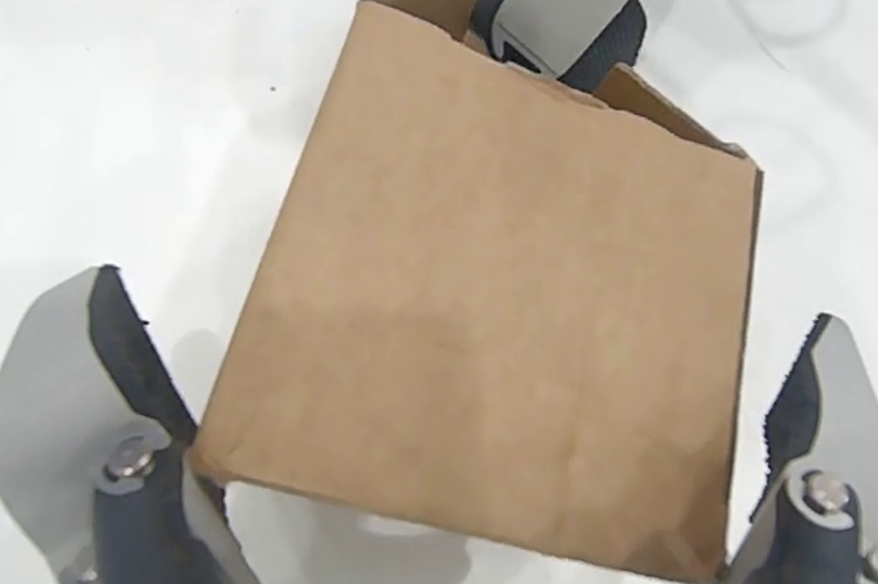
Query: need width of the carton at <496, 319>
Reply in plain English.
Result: Width-wise, the carton at <496, 319> comes in at 8 cm.
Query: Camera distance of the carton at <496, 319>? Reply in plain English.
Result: The camera sees the carton at <496, 319> at a depth of 10 cm.
